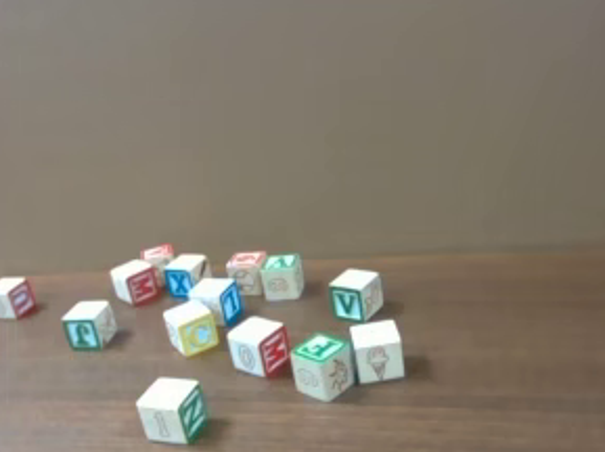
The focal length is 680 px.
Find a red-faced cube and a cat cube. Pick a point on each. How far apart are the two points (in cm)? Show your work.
Red-faced cube: pixel (132, 273), depth ≈ 61.8 cm
Cat cube: pixel (258, 340), depth ≈ 46.9 cm
Offset in the image plane ≈ 13.3 cm
Depth offset = 61.8 - 46.9 = 14.9 cm
Distance = √(offset in the image plane² + depth offset²) = √(13.3² + 14.9²) = 20.0 cm
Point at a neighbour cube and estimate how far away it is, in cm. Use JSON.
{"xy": [356, 287], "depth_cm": 51.7}
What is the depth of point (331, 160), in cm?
60.7
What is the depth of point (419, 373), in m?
0.45
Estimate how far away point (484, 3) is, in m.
0.52
